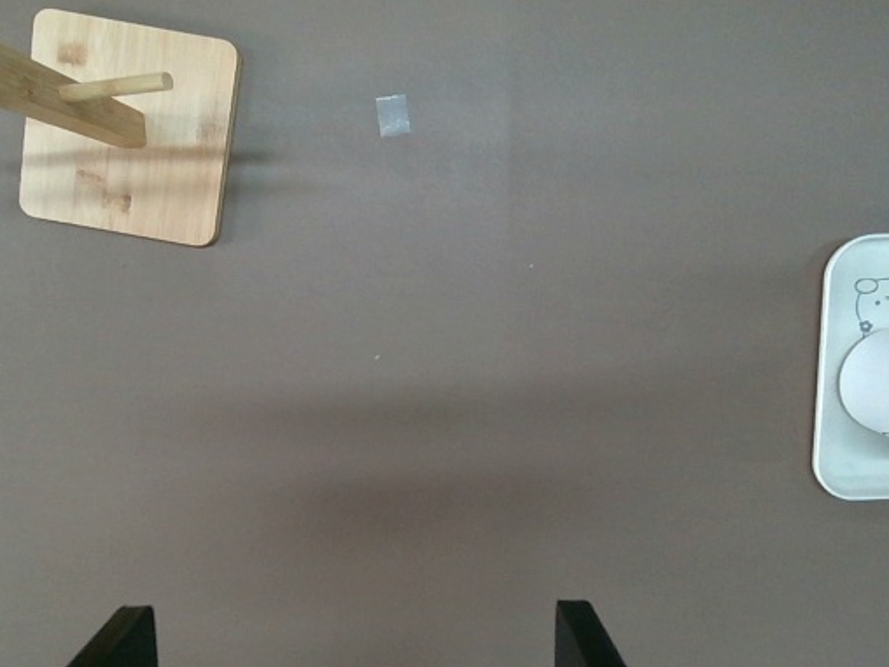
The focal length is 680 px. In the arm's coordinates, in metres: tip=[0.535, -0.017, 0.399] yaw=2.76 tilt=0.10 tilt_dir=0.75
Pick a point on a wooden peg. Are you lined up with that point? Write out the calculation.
Wooden peg: at (158, 83)
Where the gripper would land: (411, 350)
Offset right in the image ≈ -0.134 m
Offset up in the image ≈ 0.181 m
Image right, in the arm's axes = (cos(yaw), sin(yaw)) = (cos(2.76), sin(2.76)) = (-0.928, 0.372)
Image up, in the arm's axes = (-sin(yaw), cos(yaw)) = (-0.372, -0.928)
Move = offset right × image right + offset up × image up = -0.134 × (-0.928, 0.372) + 0.181 × (-0.372, -0.928) = (0.057, -0.218) m
New position = tip + move = (0.535, -0.017) + (0.057, -0.218) = (0.592, -0.235) m
Length of the move = √(0.057² + (-0.218)²) = 0.225 m
Lined up (within 0.02 m)? 0.225 ≥ 0.02, so no
